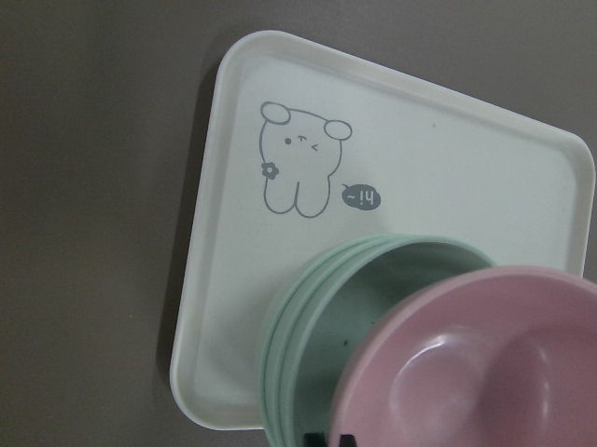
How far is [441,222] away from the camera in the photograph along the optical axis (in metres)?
0.302

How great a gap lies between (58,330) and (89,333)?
14mm

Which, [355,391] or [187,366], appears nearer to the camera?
[355,391]

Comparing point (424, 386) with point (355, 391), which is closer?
point (355, 391)

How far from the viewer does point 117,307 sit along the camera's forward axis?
0.733ft

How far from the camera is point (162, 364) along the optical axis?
0.233m

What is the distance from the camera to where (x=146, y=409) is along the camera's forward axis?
0.231m

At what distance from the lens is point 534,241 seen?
337 mm

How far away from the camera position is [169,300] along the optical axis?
233 mm

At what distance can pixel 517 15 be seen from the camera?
0.324 metres

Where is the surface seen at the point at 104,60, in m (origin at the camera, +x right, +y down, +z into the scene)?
(-0.097, -0.083, 0.217)

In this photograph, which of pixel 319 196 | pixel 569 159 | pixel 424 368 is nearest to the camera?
pixel 424 368

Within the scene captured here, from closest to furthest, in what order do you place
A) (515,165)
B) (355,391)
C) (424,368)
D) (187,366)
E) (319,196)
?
(355,391) → (424,368) → (187,366) → (319,196) → (515,165)

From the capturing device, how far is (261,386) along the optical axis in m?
0.227

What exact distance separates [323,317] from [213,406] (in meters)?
0.079

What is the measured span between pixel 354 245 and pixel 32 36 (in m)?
0.199

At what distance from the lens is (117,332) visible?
224mm

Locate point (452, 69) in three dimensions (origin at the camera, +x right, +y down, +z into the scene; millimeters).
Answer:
(107, -109, 302)

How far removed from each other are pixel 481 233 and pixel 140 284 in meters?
0.235

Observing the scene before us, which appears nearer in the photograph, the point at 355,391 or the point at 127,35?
the point at 355,391

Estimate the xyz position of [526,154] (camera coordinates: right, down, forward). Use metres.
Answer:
(0.173, -0.055, 0.330)

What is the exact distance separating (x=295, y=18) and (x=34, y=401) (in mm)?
248

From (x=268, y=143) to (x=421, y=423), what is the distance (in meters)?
0.168
